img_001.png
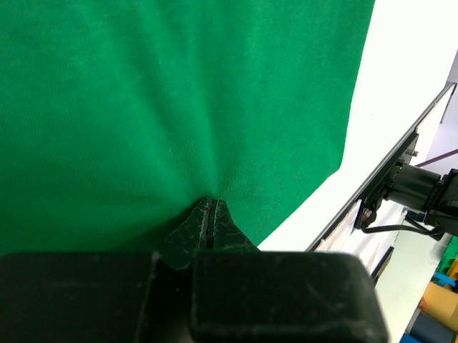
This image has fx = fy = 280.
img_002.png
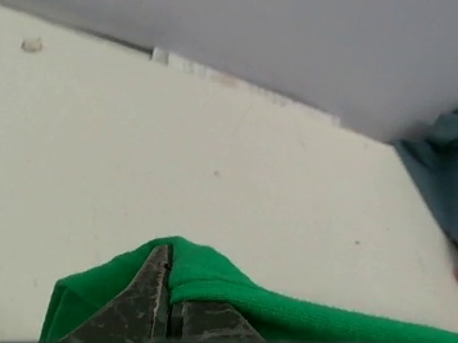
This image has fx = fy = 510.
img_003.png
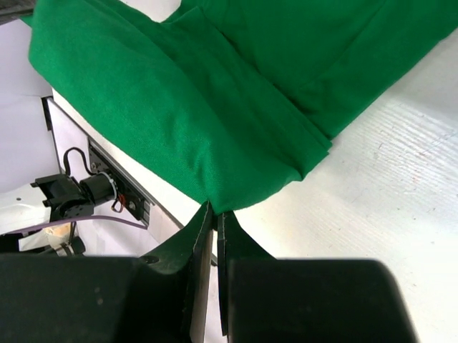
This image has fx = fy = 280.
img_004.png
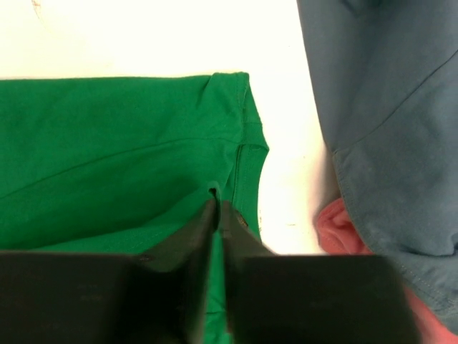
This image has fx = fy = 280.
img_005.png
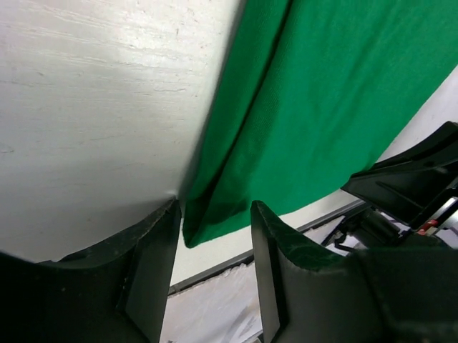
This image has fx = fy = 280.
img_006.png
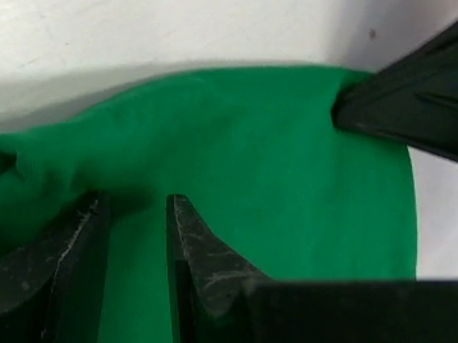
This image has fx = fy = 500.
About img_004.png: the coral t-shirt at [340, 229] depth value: 25.0 cm
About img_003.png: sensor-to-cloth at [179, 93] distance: 17.4 cm
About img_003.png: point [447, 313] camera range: 24.5 cm
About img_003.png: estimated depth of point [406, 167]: 22.5 cm
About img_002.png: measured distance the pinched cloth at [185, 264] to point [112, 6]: 60.9 cm
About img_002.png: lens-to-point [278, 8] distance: 69.1 cm
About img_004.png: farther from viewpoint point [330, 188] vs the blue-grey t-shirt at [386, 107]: point [330, 188]
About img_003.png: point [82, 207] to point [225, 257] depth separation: 45.6 cm
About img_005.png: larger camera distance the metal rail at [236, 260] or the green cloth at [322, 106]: the metal rail
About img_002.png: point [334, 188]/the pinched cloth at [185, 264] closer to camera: the pinched cloth at [185, 264]
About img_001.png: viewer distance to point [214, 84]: 12.0 cm
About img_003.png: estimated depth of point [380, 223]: 25.6 cm
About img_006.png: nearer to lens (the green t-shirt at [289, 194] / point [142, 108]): point [142, 108]
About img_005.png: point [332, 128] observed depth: 18.7 cm
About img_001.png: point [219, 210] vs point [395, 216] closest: point [219, 210]
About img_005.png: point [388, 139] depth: 26.1 cm
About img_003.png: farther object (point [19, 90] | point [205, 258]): point [19, 90]
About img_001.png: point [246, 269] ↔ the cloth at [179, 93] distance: 8.8 cm
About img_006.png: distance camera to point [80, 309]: 10.4 cm
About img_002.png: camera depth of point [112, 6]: 66.8 cm
